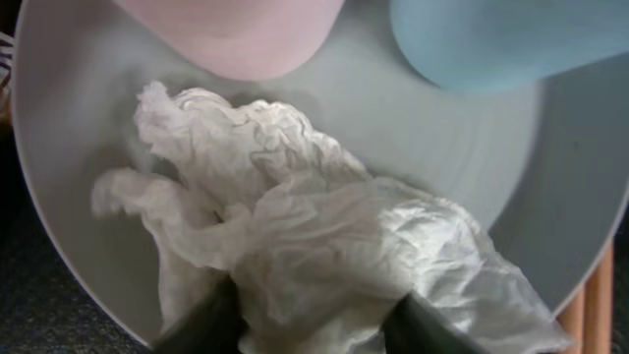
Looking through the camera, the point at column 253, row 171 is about 10.3 cm away.
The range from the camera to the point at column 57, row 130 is 9.3 cm.
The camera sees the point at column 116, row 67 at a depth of 10.5 cm.
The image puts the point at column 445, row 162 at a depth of 11.9 cm.
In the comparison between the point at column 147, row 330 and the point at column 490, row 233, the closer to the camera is the point at column 147, row 330.
